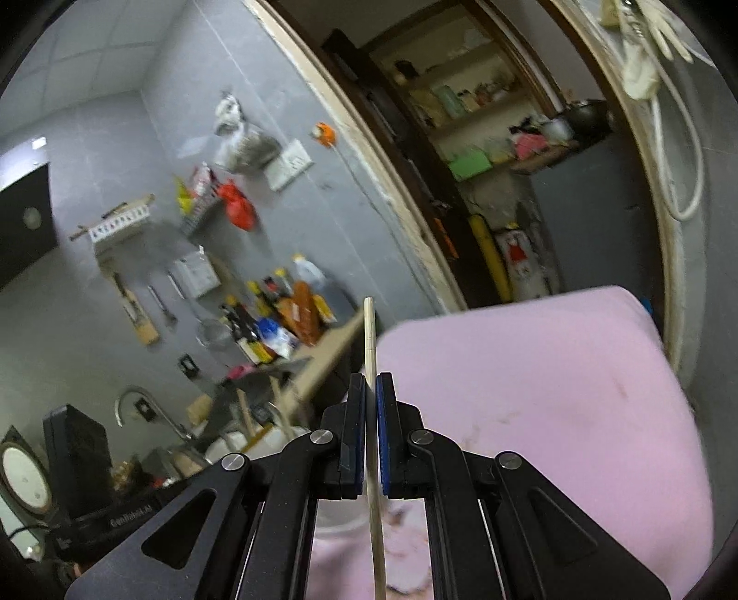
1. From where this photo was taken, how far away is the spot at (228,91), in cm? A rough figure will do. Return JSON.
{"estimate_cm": 66}
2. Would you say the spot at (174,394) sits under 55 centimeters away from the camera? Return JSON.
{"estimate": false}
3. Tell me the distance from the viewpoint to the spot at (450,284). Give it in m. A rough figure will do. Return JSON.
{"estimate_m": 0.78}
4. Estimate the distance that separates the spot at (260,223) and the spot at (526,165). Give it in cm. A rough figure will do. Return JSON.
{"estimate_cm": 101}
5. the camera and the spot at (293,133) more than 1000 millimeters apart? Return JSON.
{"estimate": false}
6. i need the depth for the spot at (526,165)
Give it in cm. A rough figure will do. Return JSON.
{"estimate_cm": 86}
